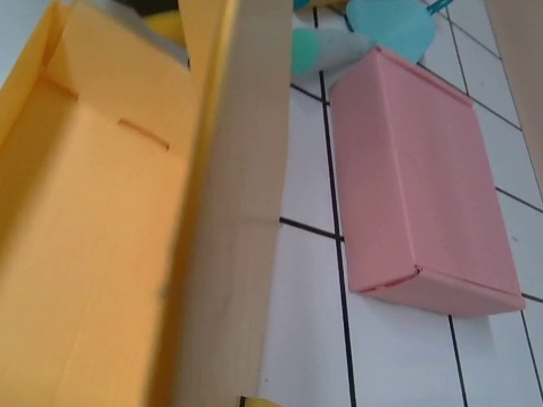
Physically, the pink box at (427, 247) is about 17 centimeters in length.
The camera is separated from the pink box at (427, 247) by 23 centimeters.
